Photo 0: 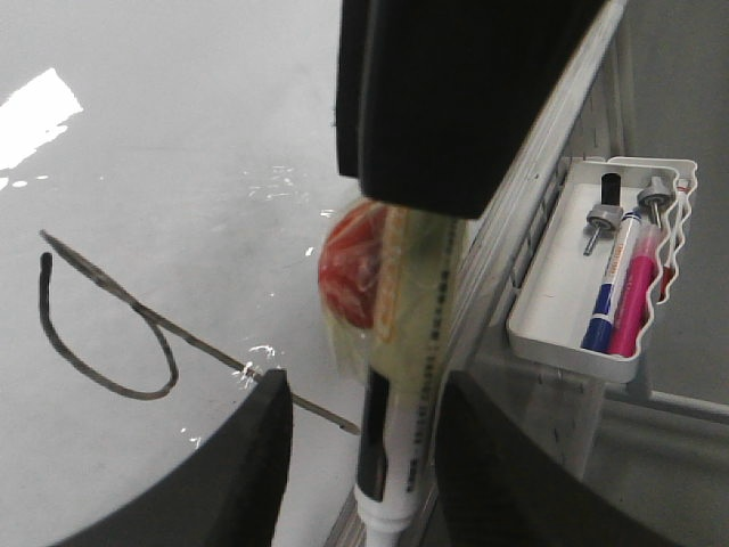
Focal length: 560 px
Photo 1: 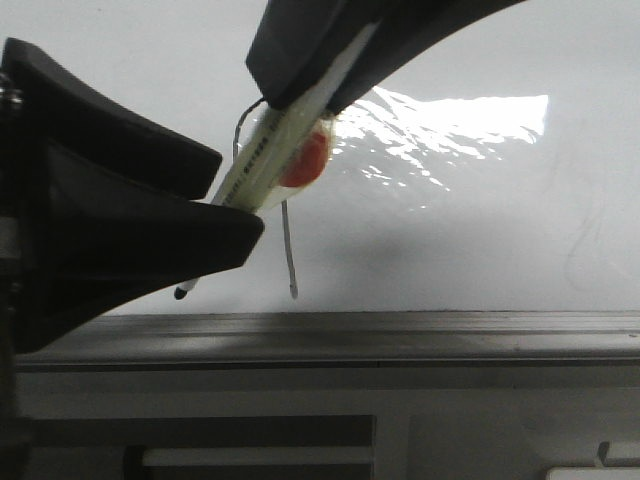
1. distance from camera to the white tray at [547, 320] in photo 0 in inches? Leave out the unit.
16.6
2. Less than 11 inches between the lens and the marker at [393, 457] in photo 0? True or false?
True.
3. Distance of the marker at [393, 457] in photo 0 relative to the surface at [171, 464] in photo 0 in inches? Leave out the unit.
3.5
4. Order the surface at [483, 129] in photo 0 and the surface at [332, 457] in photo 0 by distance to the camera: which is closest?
surface at [483, 129] in photo 0
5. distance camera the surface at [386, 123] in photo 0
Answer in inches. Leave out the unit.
3.3
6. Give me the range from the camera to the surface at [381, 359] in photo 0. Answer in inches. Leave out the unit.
4.4
